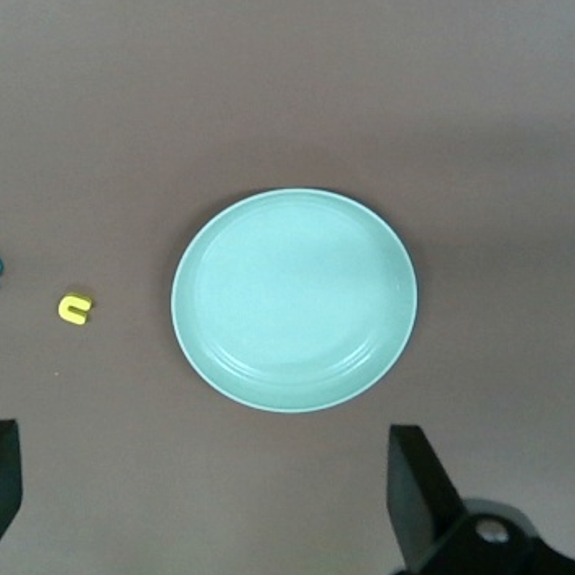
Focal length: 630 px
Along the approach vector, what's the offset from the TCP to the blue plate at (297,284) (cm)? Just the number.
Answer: 35.9
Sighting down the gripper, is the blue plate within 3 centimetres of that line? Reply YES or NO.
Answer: NO
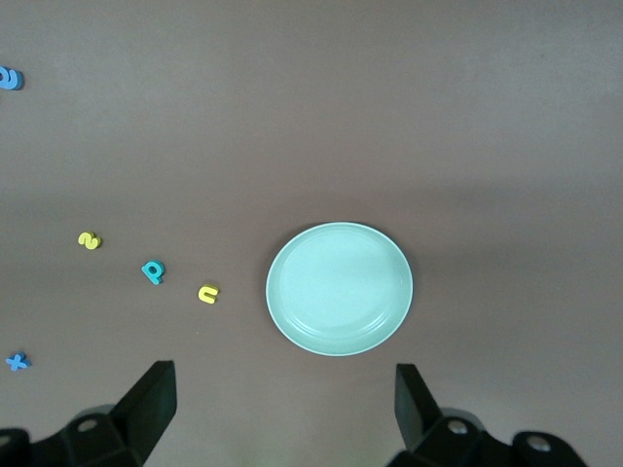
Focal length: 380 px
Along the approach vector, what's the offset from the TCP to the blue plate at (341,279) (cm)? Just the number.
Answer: 35.9
